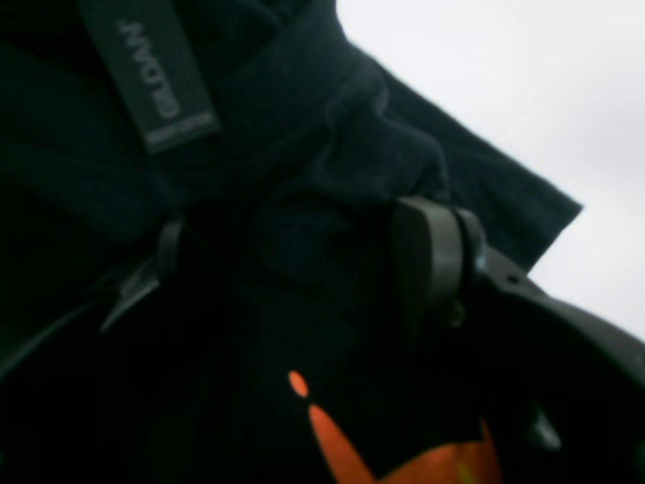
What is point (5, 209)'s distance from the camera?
0.100 m

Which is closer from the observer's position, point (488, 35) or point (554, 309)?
point (554, 309)

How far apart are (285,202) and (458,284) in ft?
0.168

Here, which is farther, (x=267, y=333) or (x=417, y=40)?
(x=417, y=40)

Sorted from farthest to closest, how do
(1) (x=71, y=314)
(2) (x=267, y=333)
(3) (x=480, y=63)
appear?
(3) (x=480, y=63) → (2) (x=267, y=333) → (1) (x=71, y=314)

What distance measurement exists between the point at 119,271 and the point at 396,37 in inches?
4.83

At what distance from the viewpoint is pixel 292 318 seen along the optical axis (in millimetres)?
99

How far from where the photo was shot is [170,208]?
10.3cm

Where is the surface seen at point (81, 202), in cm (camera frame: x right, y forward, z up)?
(-6.7, 10.0, 1.1)

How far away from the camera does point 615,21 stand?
0.133 m

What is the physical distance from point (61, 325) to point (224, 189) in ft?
0.181

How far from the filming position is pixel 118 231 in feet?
0.330

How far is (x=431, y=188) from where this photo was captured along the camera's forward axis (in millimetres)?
110

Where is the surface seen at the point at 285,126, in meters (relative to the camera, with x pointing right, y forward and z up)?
(-0.011, 0.108, 0.034)

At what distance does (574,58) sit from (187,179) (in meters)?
0.142

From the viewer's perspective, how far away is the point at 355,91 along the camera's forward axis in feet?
0.364

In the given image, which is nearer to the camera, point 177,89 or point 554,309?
point 554,309

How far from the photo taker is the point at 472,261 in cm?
8.1

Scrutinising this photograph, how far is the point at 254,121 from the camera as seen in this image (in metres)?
0.106

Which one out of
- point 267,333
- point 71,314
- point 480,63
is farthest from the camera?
point 480,63

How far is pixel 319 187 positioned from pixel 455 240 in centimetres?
4.0

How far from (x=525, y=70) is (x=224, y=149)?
0.111 meters

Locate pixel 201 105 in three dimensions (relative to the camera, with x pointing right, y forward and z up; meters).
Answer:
(-0.034, 0.104, 0.039)
